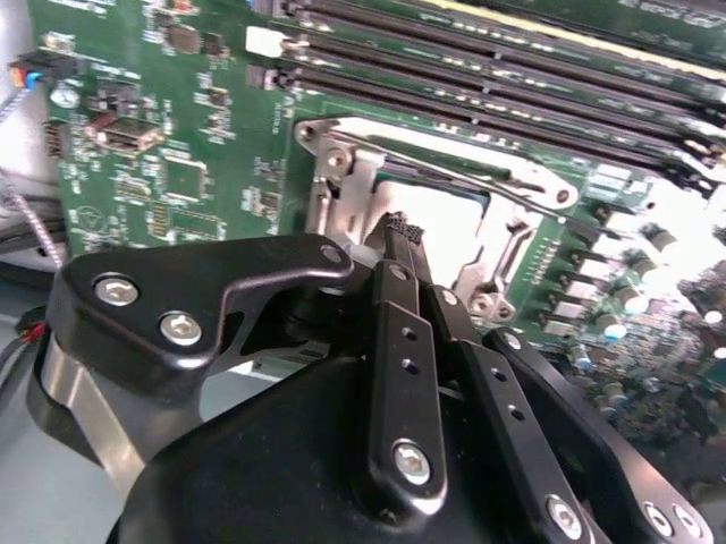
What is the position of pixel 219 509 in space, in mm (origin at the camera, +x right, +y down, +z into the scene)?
(-17, 29, 53)

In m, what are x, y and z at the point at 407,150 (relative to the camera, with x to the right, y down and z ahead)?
(0.016, -0.042, 0.157)

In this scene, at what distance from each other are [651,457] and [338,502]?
0.239 m

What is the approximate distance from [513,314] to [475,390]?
0.114m

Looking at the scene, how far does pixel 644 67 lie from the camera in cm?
13.5

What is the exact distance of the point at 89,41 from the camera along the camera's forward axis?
14.9 centimetres

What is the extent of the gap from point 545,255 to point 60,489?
0.200m

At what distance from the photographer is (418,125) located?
15.2cm

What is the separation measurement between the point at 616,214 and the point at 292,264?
122 millimetres

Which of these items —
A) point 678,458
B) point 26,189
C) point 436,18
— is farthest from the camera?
point 678,458

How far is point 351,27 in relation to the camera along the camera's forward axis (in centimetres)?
13.6

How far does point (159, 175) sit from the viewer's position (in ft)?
0.569

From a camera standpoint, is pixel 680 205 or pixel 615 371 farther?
pixel 615 371

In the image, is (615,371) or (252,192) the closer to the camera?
(252,192)

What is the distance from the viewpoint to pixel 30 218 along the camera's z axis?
16.4 centimetres

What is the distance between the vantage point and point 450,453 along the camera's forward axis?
0.254ft

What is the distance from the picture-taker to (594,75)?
136mm

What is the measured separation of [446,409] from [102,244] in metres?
0.172

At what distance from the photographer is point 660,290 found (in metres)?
0.181

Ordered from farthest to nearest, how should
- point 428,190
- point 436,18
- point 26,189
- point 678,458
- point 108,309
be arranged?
point 678,458
point 26,189
point 428,190
point 436,18
point 108,309

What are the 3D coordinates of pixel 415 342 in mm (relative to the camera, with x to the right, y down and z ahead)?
(11, 15, 91)

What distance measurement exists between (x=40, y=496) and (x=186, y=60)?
160mm
